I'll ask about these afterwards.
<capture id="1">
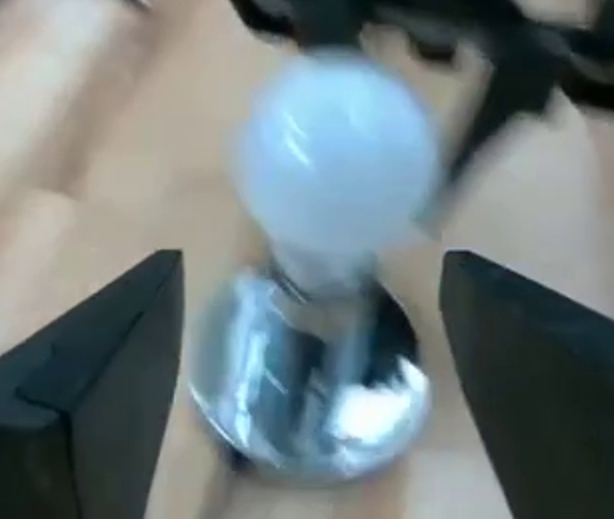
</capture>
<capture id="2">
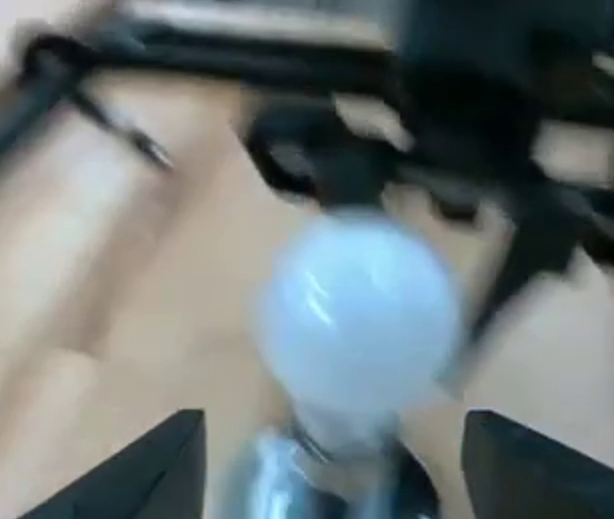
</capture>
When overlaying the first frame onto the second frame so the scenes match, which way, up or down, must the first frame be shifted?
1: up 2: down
2
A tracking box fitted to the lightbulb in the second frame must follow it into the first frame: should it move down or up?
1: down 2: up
2
